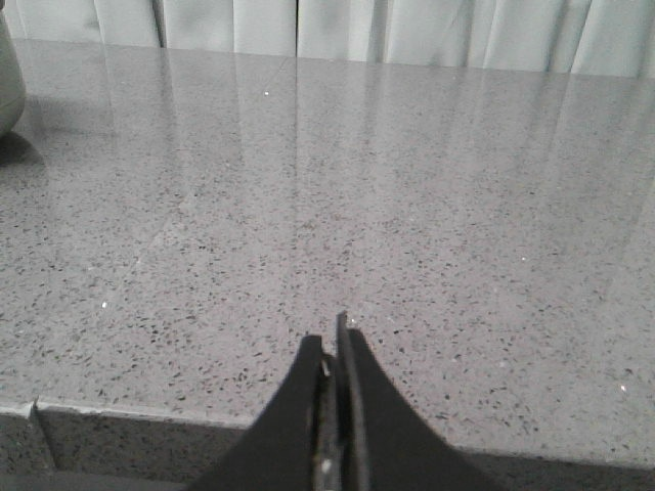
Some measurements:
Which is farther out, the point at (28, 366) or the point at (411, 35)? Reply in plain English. Of the point at (28, 366) and the point at (411, 35), the more distant from the viewpoint is the point at (411, 35).
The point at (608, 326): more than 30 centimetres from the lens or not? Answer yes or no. No
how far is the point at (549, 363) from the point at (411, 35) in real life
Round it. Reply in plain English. The point at (411, 35) and the point at (549, 363) are 59 centimetres apart.
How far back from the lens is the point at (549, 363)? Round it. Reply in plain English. The depth of the point at (549, 363) is 21 centimetres.
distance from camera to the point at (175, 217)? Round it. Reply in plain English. Along the camera's viewing axis, the point at (175, 217) is 31 centimetres out.
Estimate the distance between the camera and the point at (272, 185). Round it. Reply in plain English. From where the picture was taken, the point at (272, 185) is about 35 centimetres away.
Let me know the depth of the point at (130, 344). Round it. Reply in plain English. The scene depth at the point at (130, 344) is 21 centimetres.
